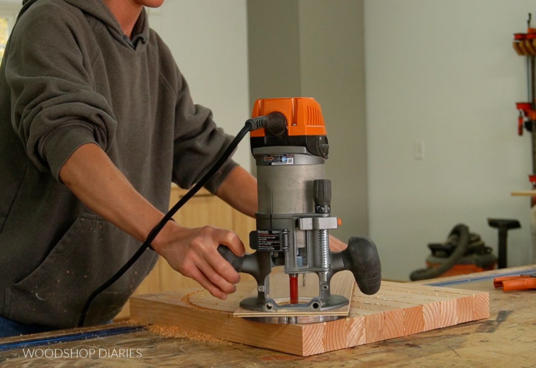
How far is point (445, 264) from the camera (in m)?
4.906
